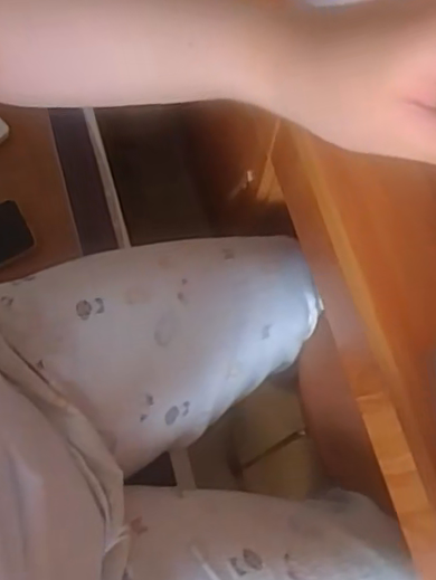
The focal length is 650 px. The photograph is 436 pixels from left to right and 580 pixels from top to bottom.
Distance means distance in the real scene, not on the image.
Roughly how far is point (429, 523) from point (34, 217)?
0.546m

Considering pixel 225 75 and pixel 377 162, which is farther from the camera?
pixel 377 162

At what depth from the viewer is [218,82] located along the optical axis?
0.325m

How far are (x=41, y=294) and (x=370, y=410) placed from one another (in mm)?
311

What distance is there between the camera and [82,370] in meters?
0.564

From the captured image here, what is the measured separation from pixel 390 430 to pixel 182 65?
320 mm

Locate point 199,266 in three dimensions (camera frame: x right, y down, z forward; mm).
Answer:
(-18, -23, 634)

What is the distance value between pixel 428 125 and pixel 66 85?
0.709 ft

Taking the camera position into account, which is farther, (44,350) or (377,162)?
(44,350)

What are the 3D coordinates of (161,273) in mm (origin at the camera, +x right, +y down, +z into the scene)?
(-54, -16, 619)

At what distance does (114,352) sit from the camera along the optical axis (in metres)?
0.578

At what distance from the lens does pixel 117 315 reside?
1.934 feet

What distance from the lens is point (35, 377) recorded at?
1.788 feet

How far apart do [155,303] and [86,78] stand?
26.6 centimetres

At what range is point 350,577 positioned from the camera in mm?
555

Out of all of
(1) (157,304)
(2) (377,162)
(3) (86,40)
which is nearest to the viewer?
(3) (86,40)

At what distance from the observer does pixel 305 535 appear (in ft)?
1.882

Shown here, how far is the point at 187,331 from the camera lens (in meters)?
0.608

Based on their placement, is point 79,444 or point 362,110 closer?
point 362,110

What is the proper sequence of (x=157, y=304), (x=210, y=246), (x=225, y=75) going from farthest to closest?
(x=210, y=246) → (x=157, y=304) → (x=225, y=75)

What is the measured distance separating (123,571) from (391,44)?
43.8 cm

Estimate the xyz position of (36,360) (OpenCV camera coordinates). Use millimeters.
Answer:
(-157, 61, 553)

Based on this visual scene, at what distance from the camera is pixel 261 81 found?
306 millimetres
